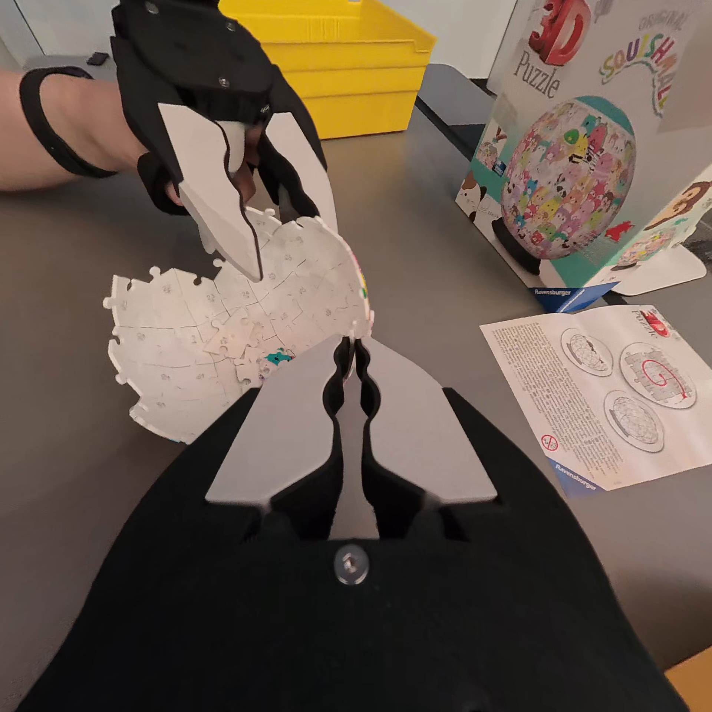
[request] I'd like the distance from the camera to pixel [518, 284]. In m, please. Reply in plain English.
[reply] The range from the camera to pixel [518, 284] is 0.310 m.
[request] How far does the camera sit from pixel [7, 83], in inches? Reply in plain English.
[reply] In this image, the depth of pixel [7, 83] is roughly 8.7 in.
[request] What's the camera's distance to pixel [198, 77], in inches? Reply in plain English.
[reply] Measured from the camera, pixel [198, 77] is 6.1 in away.
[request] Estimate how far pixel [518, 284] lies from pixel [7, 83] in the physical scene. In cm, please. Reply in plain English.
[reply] The segment joining pixel [7, 83] and pixel [518, 284] has a length of 45.3 cm.
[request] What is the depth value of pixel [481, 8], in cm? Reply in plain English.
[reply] The camera is separated from pixel [481, 8] by 234.5 cm.
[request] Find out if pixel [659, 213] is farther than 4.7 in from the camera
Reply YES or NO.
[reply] YES
